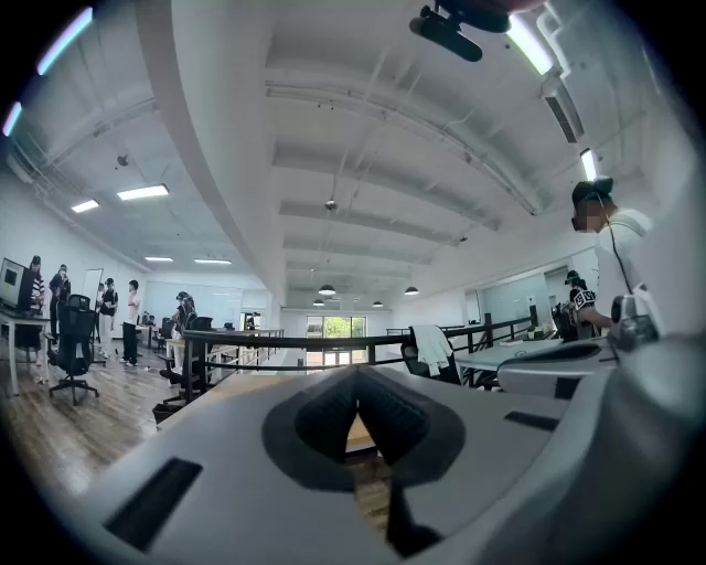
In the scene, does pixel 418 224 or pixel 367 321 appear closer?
pixel 418 224

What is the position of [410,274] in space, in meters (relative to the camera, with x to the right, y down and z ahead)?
(2.378, -0.331, 6.688)

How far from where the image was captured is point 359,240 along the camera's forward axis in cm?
500.5

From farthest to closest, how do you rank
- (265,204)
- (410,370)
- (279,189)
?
1. (279,189)
2. (265,204)
3. (410,370)

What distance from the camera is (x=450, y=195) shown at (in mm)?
3043

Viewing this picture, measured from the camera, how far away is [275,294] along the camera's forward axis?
488.1cm

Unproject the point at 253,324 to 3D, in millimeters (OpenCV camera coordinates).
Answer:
(-3197, 1366, 4743)

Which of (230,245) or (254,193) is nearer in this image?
(254,193)

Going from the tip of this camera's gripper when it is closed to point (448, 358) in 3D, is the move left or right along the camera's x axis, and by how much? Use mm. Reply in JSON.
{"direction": "right", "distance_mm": 787}

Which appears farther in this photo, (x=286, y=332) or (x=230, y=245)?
(x=286, y=332)

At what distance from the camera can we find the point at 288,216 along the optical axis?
3.745 metres

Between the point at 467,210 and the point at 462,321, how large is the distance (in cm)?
361.3

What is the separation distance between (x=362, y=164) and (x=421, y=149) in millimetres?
1006

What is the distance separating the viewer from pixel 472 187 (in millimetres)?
2690

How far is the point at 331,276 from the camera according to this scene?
643.2cm

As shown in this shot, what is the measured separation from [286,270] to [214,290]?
8.424ft

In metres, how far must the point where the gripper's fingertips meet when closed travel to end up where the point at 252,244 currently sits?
2.725

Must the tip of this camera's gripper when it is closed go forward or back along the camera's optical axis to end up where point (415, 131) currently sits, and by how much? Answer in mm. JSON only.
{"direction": "forward", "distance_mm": 1507}

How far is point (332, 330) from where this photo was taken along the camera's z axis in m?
5.651

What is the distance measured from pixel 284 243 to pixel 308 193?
2109mm

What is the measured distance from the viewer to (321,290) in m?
4.810

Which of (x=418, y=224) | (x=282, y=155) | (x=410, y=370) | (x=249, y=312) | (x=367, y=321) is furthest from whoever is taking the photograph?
(x=367, y=321)

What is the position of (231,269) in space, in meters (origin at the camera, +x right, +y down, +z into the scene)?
(-4.111, -0.416, 4.842)

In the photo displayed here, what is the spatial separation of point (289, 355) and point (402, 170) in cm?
758.4

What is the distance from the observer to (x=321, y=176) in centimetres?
273.1

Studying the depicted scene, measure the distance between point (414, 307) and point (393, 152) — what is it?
17.865 feet

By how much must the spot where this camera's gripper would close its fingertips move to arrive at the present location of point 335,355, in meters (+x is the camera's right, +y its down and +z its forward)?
(-0.672, 2.710, 5.787)
